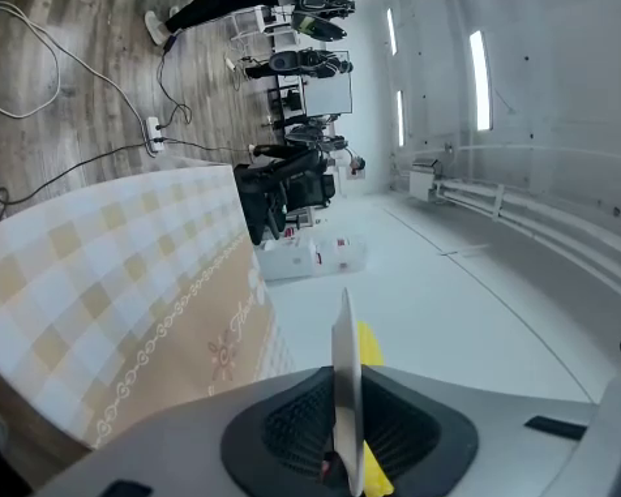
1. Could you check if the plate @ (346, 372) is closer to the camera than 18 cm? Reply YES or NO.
YES
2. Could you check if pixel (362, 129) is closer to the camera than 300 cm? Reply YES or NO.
NO
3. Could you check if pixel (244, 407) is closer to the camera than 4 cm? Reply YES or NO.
NO
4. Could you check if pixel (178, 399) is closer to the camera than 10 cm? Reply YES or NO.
NO
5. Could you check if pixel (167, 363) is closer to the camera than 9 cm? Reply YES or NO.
NO
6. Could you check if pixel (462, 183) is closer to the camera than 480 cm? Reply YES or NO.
YES
